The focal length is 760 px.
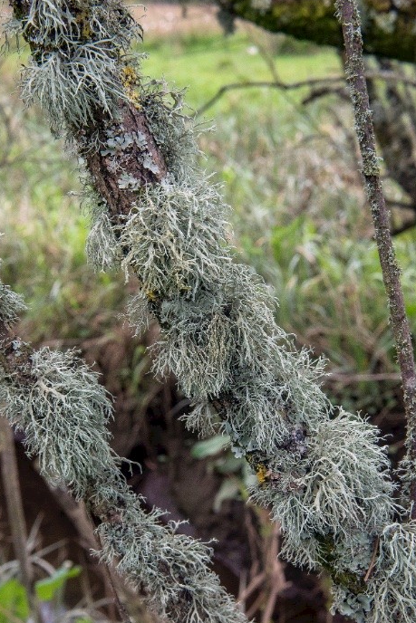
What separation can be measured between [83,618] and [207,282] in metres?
1.76

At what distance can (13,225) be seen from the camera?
3.47 m

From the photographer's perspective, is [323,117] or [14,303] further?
[323,117]

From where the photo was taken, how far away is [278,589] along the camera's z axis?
5.05 ft

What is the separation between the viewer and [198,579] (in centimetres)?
63

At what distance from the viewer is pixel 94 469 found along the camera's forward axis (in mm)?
615

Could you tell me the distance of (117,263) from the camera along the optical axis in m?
0.63

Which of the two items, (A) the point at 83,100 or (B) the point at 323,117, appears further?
(B) the point at 323,117

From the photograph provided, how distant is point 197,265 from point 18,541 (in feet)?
4.10

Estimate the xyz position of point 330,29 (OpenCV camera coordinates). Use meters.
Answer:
(0.22, -0.50, 1.41)

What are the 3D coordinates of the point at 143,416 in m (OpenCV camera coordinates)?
(-0.23, 0.37, 2.64)

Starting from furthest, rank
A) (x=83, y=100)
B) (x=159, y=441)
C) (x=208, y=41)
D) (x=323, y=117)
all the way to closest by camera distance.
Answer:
1. (x=208, y=41)
2. (x=323, y=117)
3. (x=159, y=441)
4. (x=83, y=100)

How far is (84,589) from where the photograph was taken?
2.24 metres

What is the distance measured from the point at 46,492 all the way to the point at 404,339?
8.20ft

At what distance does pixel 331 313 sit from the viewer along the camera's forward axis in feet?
8.91

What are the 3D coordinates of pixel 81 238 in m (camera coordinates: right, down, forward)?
(-0.57, -0.32, 3.39)

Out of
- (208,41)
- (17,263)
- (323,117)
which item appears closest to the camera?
(17,263)

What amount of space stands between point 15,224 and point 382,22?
2428mm

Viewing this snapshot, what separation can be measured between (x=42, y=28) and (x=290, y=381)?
321 millimetres

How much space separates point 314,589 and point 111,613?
2.16 feet

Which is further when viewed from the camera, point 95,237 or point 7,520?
point 7,520

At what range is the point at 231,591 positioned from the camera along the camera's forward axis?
2355 millimetres

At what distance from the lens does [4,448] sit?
1.59 meters
